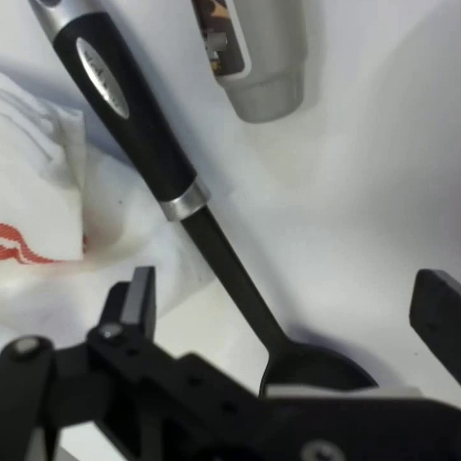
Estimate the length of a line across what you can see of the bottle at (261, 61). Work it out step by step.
True size ≈ 4.0 cm
Opposite edges: (210, 61), (305, 61)
Size in the image = 305 - 210 = 95 px
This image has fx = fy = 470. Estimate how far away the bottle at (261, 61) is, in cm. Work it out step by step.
Distance = focal length * true size / size in the image = 470 * 4.0 / 95 = 19.8 cm
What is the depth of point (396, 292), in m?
0.26
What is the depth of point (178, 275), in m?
0.25
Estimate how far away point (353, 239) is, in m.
0.25
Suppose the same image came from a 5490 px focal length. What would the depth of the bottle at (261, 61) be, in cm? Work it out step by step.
Distance = focal length * true size / size in the image = 5490 * 4.0 / 95 = 231.2 cm
